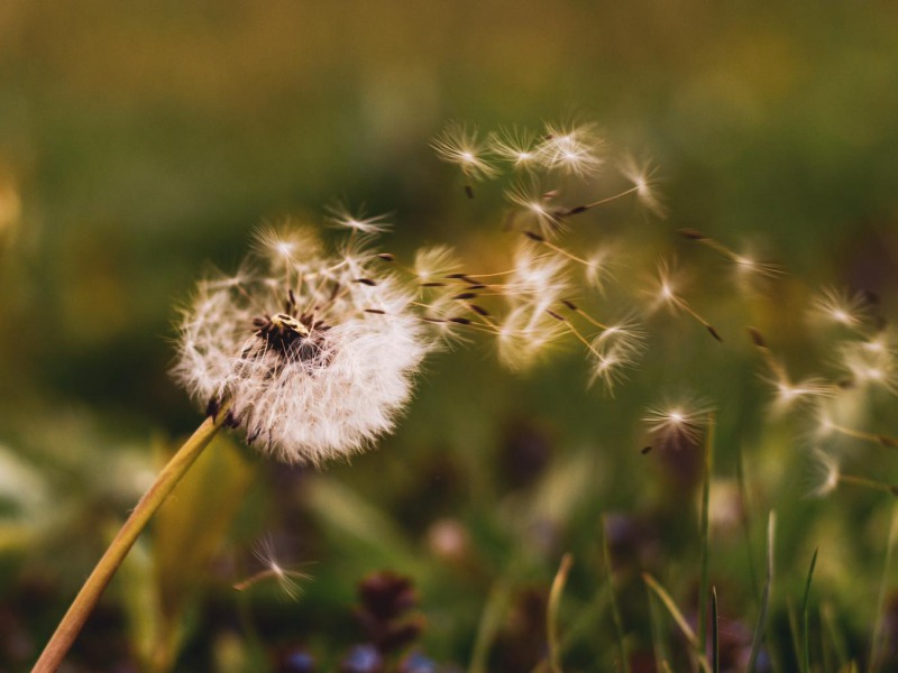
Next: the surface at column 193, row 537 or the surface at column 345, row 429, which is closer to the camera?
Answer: the surface at column 345, row 429
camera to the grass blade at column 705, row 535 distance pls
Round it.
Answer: 0.26 m
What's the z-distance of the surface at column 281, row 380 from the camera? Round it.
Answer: 0.23 m
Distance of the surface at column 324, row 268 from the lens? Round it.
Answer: 0.25 m
